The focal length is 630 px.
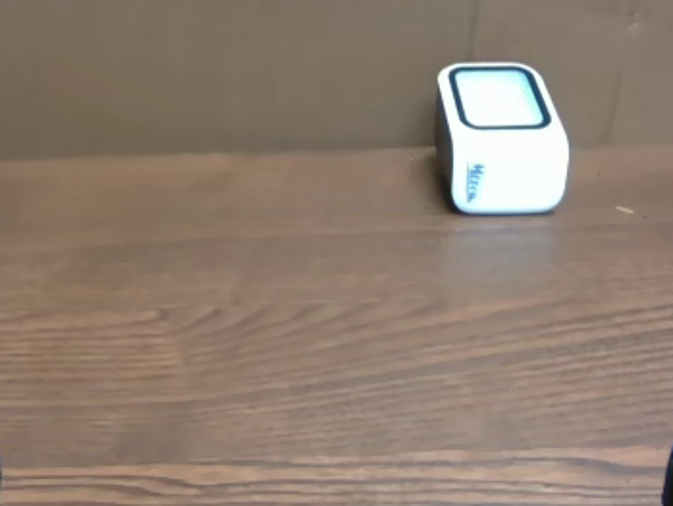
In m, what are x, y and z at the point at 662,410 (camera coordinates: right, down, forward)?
(0.168, 0.081, 0.333)

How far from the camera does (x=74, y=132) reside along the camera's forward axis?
2.076ft

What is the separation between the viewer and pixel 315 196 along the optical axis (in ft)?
1.758

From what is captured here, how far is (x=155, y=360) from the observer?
36.0 cm

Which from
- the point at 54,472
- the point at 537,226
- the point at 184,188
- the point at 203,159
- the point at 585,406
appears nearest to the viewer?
the point at 54,472

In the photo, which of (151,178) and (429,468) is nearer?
(429,468)

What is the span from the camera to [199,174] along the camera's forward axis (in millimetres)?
570

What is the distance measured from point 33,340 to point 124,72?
1.065 feet

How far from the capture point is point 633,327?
390 millimetres

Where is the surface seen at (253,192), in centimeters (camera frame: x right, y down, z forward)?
(-7.3, -5.3, 54.3)

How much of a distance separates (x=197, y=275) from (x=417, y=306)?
15.2cm

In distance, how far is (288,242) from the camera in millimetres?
470

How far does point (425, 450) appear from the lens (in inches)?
12.13

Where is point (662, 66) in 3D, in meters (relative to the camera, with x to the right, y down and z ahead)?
(0.309, -0.177, 0.605)

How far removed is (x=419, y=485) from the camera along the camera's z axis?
291mm

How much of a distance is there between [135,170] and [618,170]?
0.443m

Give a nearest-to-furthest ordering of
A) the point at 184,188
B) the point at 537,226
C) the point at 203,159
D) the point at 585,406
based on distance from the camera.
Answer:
the point at 585,406 → the point at 537,226 → the point at 184,188 → the point at 203,159

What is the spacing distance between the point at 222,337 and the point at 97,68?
35.9 cm

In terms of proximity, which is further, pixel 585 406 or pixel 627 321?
pixel 627 321

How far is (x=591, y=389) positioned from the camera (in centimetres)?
34.5

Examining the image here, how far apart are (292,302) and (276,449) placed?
0.120m

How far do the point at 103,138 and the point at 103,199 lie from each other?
0.450 ft

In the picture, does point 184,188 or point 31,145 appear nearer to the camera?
point 184,188
